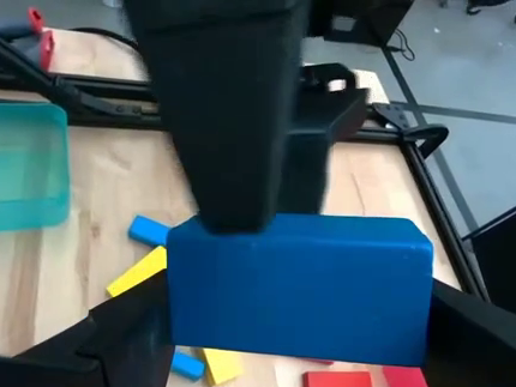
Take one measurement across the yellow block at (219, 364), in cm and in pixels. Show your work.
Actual span ≈ 3.4 cm
Edge pixels: (206, 367), (240, 362)
Span in the image = √((240 − 206)² + (367 − 362)²) = 34 px
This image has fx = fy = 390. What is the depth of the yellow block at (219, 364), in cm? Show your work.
Distance = focal length × actual span ÷ span in the image = 390 × 3.4 ÷ 34 = 39.0 cm
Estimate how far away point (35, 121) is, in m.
0.45
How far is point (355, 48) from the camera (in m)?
2.35
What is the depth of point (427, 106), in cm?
229.2
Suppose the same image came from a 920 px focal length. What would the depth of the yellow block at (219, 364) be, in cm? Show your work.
Distance = focal length × actual span ÷ span in the image = 920 × 3.4 ÷ 34 = 92.0 cm
